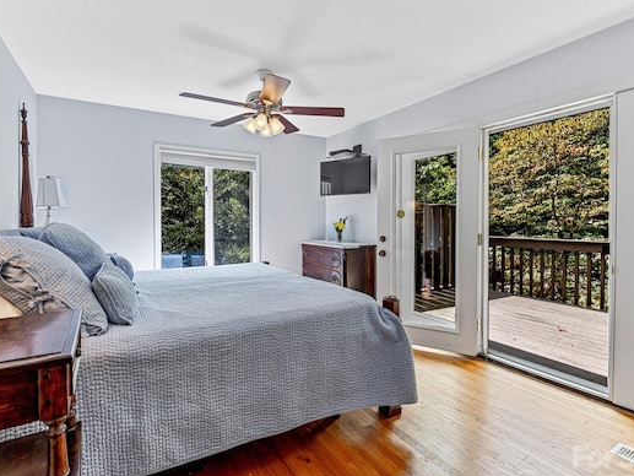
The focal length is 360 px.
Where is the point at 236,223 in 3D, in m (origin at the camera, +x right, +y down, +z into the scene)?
(-1.07, -0.19, 4.74)

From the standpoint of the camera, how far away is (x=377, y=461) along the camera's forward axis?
185cm

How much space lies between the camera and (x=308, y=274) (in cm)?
498

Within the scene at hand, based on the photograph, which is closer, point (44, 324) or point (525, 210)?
point (44, 324)

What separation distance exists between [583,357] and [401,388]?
2.08m

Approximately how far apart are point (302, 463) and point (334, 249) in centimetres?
274

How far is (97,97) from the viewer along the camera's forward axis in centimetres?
356

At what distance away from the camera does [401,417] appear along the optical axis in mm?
2267

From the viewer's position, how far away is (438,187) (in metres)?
3.37

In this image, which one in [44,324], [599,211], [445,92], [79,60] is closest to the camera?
[44,324]

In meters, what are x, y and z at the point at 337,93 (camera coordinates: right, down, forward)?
(0.20, -1.42, 3.53)

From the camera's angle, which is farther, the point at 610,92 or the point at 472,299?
the point at 472,299

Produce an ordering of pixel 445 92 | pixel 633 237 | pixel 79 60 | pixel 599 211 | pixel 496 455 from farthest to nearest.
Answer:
1. pixel 599 211
2. pixel 445 92
3. pixel 79 60
4. pixel 633 237
5. pixel 496 455

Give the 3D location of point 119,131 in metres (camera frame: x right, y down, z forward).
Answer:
(-2.17, -1.17, 3.88)

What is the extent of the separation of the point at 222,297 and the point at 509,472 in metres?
1.67

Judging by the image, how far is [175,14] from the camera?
210 cm

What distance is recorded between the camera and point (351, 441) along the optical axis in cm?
202

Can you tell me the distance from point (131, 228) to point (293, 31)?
2.85 m

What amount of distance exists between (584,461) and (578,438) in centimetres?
23

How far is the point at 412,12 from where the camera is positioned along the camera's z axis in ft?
6.97

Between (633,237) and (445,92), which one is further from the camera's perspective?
(445,92)

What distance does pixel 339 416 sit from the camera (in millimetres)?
2266

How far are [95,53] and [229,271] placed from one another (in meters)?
1.92
